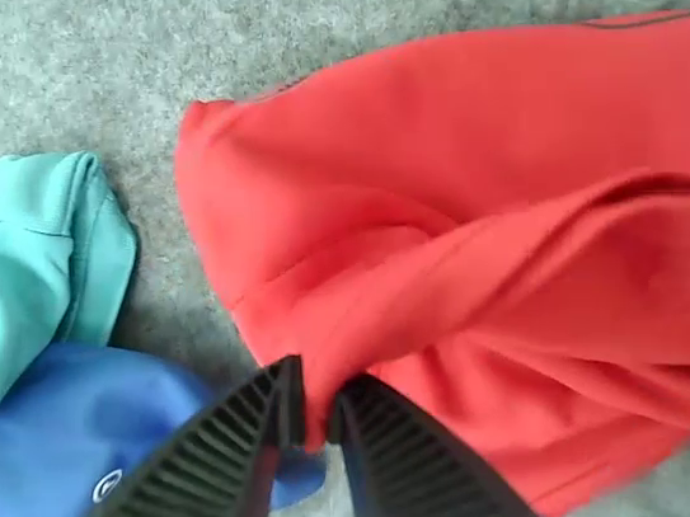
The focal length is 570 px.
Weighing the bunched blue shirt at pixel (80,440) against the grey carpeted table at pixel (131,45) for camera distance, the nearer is the bunched blue shirt.
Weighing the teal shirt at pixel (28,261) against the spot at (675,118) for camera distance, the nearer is the spot at (675,118).
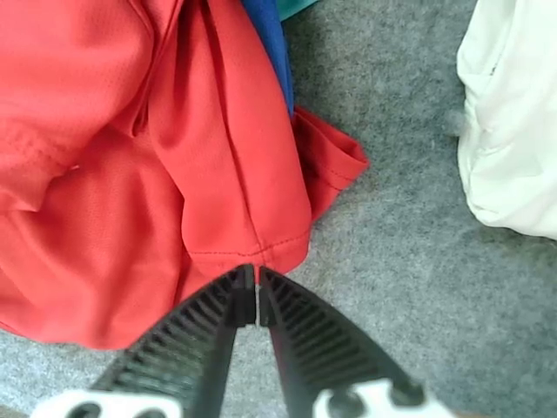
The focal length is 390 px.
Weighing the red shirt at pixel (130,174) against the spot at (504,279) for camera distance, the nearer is the red shirt at pixel (130,174).
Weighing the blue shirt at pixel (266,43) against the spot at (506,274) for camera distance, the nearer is the blue shirt at pixel (266,43).
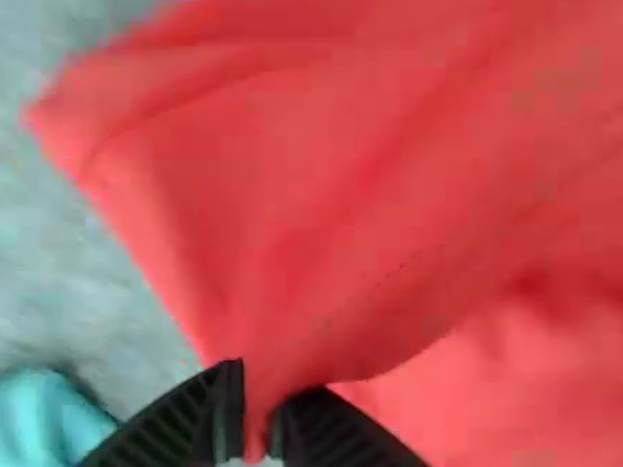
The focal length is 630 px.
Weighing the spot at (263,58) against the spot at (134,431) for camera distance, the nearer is the spot at (134,431).
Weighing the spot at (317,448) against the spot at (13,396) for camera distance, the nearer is the spot at (317,448).
